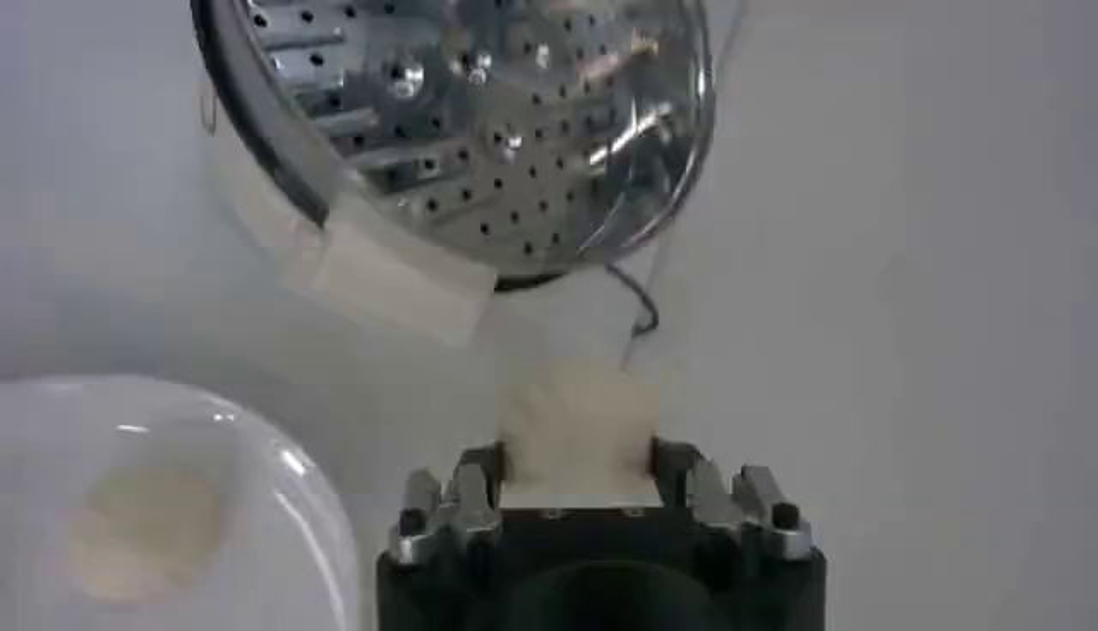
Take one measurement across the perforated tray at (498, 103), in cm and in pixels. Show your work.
Physical span ~ 26.0 cm
Edges: (244, 144), (711, 144)
Span in the image = 711 - 244 = 467 px
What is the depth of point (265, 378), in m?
0.39
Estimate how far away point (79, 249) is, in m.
0.34
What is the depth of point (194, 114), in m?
0.39
